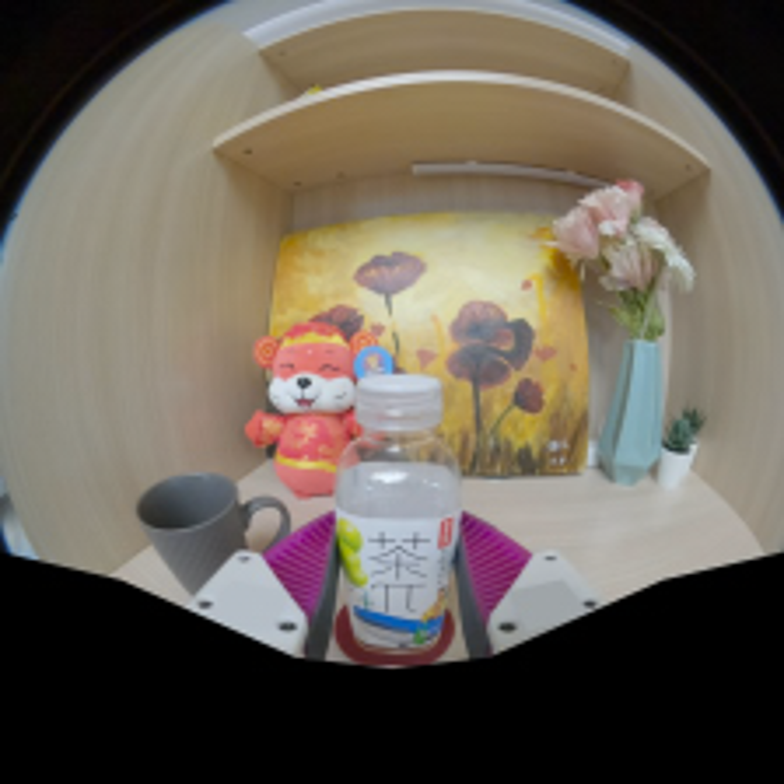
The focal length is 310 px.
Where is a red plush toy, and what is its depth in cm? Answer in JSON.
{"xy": [313, 365], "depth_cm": 36.0}
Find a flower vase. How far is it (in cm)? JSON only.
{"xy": [631, 446], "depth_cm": 30.6}
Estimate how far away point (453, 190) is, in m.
0.435
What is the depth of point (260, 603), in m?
0.070
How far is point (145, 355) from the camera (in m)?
0.248
